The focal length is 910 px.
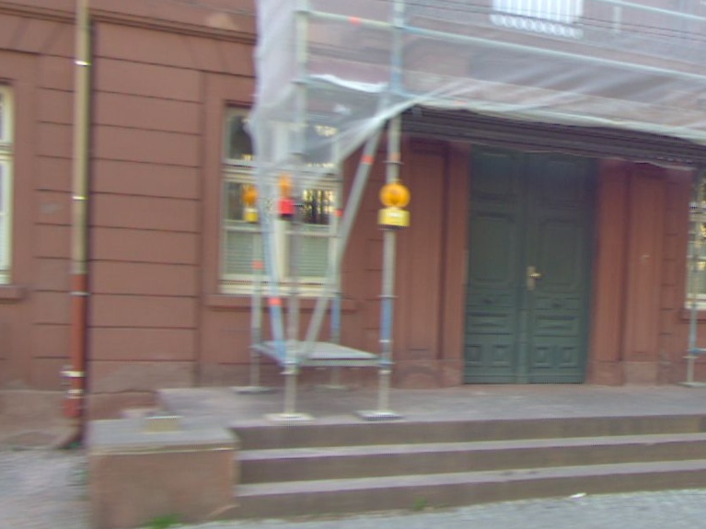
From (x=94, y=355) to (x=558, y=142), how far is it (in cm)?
479

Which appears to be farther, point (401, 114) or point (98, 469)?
point (401, 114)

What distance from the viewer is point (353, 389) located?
27.3 feet

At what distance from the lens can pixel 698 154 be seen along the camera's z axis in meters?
9.26

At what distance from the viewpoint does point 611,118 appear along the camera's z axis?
763 centimetres

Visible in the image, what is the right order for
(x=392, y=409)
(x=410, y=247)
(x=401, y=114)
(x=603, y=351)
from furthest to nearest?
(x=603, y=351) > (x=410, y=247) > (x=401, y=114) > (x=392, y=409)

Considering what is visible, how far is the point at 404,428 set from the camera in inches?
274

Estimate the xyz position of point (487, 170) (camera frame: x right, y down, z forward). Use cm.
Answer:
(143, -96, 952)

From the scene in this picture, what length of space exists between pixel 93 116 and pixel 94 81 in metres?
0.29

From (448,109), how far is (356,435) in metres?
2.73

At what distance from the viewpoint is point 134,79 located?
8407 mm

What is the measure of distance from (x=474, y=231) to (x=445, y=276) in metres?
0.69

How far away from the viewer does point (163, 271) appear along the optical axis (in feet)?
27.7

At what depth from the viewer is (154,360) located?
8454 millimetres

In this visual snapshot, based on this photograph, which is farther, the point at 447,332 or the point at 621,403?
the point at 447,332

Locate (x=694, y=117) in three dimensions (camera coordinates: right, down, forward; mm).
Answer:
(3087, -1297, 7929)

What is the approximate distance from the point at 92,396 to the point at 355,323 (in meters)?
2.43

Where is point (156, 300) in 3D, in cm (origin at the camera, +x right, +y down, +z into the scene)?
(-170, 31, 843)

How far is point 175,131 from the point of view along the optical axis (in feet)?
27.8

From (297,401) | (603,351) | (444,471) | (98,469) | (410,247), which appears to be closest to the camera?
(98,469)

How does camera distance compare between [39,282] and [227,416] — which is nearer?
[227,416]

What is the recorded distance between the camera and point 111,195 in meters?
8.35

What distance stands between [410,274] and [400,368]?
0.90 meters
